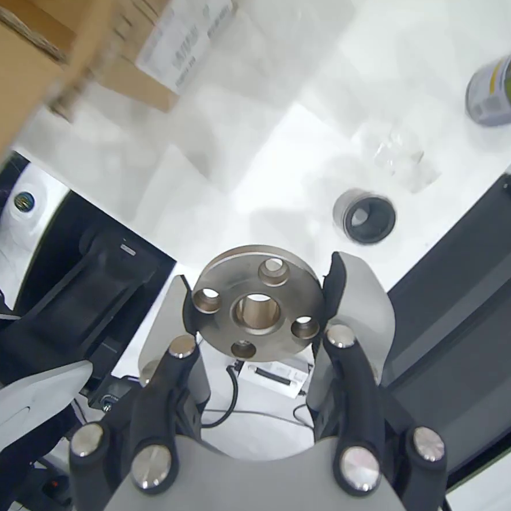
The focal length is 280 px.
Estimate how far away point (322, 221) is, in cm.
33.3
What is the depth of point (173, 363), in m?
0.084
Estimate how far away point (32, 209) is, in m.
0.605
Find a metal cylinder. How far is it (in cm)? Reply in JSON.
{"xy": [364, 215], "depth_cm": 27.8}
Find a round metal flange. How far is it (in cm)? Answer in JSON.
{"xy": [257, 289], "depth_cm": 10.7}
